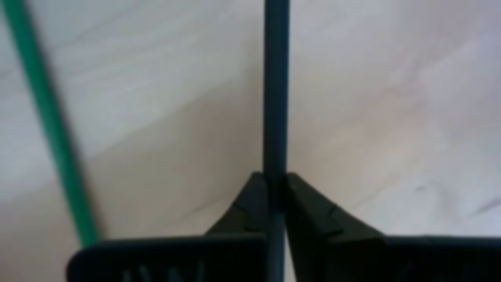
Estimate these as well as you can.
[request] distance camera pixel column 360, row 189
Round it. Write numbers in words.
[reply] six inches
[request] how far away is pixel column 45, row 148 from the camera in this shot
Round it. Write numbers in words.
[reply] four inches
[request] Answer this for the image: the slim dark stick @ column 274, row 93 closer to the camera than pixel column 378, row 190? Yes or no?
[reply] yes
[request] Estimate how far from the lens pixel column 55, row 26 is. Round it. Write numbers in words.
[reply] four inches
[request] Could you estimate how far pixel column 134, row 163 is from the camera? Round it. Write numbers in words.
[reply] five inches
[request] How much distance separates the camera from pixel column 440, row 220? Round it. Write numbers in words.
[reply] six inches
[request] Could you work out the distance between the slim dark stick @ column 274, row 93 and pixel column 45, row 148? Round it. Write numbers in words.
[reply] four inches
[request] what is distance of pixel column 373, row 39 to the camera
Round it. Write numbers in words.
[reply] five inches
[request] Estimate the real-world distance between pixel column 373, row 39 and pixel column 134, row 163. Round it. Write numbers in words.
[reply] five inches
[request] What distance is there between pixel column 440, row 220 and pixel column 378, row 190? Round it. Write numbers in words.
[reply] two inches
